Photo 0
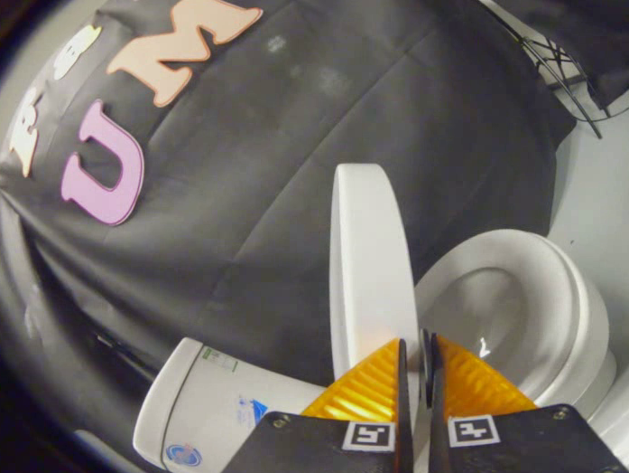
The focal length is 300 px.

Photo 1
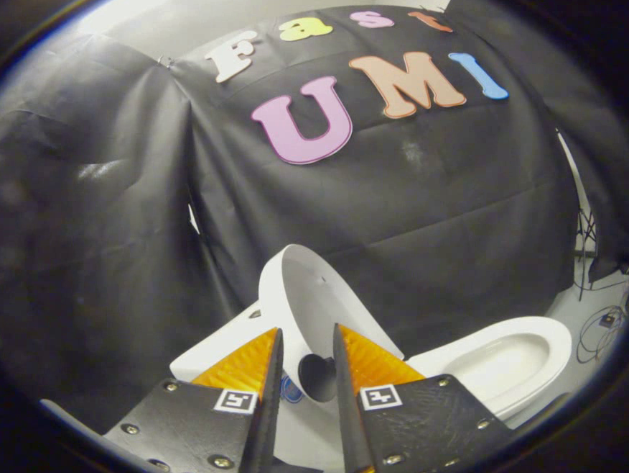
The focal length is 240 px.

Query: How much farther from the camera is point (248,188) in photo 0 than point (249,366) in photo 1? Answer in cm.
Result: 59.8 cm
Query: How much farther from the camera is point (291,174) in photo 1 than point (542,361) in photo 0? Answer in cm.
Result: 54.2 cm
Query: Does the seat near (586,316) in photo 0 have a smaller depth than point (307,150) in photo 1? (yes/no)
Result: yes
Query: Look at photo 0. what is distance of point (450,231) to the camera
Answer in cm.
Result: 70.0 cm
